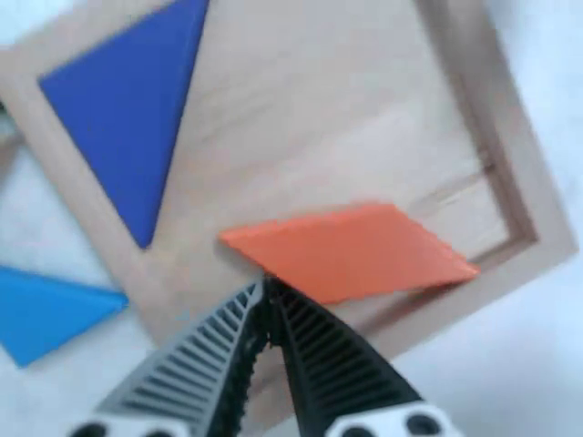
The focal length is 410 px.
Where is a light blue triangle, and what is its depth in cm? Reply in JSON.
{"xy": [46, 309], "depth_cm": 11.2}
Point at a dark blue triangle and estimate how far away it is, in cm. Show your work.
Position in the image: (136, 118)
Opposite edges: (42, 91), (179, 125)
Size in the image = sqrt((179 - 42)^2 + (125 - 91)^2) = 141 px
Physical size ≈ 3.5 cm
Depth = focal length * physical size / size in the image = 410 * 3.5 / 141 = 10.2 cm
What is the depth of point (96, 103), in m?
0.10
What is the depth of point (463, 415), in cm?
13.2
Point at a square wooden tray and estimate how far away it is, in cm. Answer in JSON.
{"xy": [519, 196], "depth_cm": 11.8}
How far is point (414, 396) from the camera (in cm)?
8.0
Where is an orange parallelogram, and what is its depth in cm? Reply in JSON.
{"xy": [351, 250], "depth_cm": 11.7}
